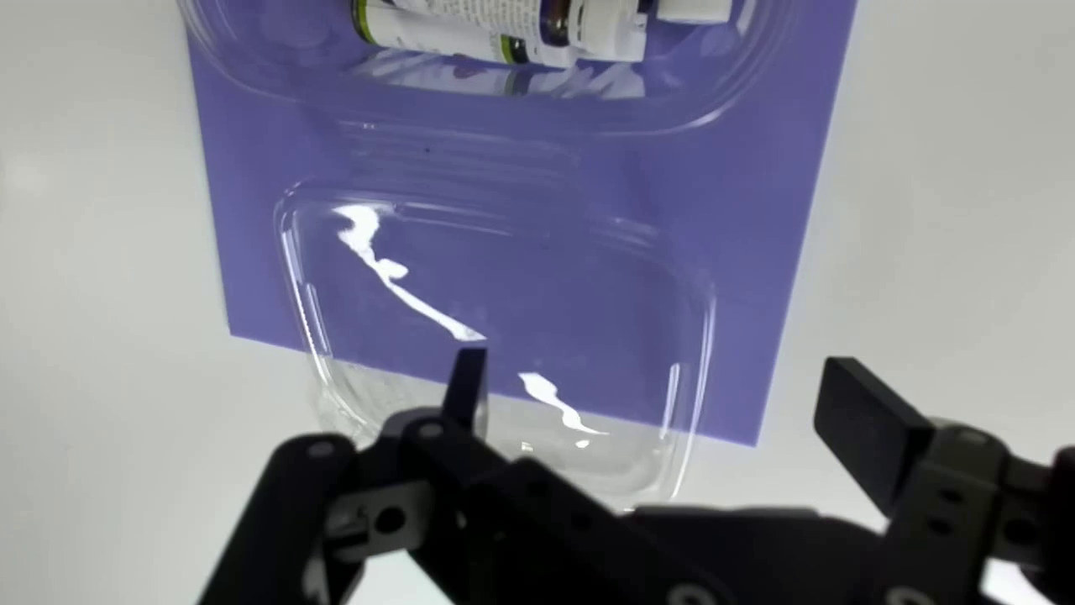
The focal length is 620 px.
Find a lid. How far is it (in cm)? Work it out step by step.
Location: (438, 267)
Edges: (285, 271), (708, 372)
Size in the image = sqrt((708 - 285)^2 + (372 - 271)^2) = 435 px
Actual size: about 20.1 cm
Distance = focal length * actual size / size in the image = 620 * 20.1 / 435 = 28.6 cm
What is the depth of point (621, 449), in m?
0.27
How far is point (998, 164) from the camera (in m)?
0.19
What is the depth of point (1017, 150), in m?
0.19
